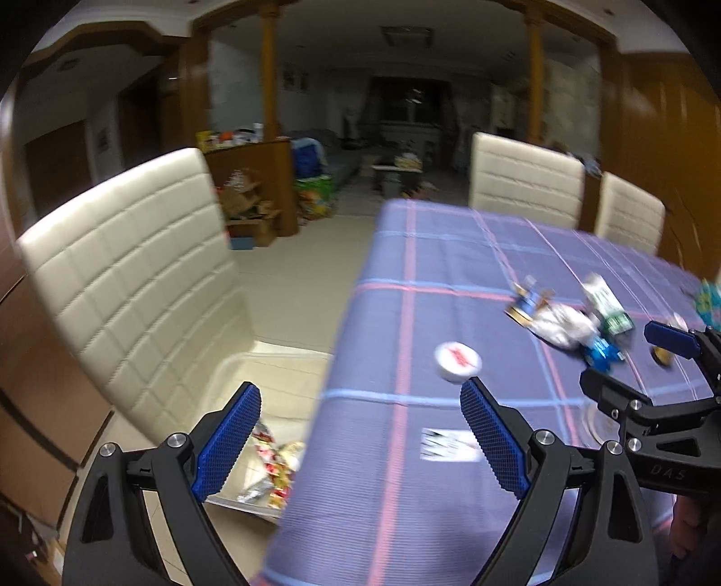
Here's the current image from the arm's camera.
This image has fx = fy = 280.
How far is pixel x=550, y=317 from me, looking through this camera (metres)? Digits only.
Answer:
0.263
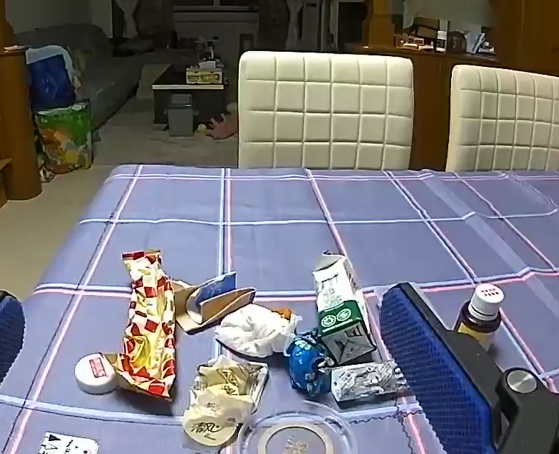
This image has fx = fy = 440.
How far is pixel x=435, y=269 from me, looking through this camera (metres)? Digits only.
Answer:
0.547
